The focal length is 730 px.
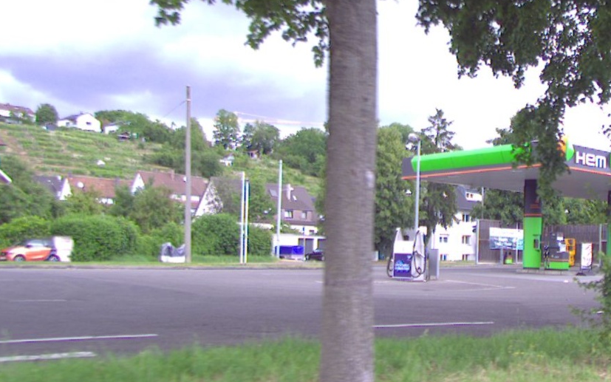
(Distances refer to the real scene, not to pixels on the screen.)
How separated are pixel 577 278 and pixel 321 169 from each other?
71.6 metres

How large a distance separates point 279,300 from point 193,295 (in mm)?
1646

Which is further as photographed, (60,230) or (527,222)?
(60,230)

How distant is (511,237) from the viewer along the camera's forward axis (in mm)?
58357

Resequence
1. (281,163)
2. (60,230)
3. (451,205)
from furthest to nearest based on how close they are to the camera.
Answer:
(451,205) → (281,163) → (60,230)

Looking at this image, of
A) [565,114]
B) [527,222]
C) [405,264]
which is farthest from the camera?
[527,222]

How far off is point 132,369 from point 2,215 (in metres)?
44.4

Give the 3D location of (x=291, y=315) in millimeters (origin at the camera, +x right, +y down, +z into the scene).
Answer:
(-196, 1863, 11577)

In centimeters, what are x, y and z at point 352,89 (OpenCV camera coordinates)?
(27, -55, 423)

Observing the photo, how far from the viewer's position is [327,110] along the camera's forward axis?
4357 mm

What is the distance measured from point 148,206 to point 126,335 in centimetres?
6136

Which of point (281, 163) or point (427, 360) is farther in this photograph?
point (281, 163)

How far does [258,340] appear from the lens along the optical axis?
6.69m

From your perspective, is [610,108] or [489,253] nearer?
[610,108]

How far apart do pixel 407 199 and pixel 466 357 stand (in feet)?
217

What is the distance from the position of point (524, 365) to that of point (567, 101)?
9.84ft

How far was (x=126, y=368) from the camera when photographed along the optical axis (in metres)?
5.49

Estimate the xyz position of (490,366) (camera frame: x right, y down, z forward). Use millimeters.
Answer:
(1658, 1515, 6365)

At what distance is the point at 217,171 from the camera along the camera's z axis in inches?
3107

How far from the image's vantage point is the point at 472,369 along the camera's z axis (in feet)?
20.5

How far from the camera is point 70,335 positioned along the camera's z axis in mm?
8612

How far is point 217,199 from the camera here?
79.7m

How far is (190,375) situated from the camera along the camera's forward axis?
5.60 m
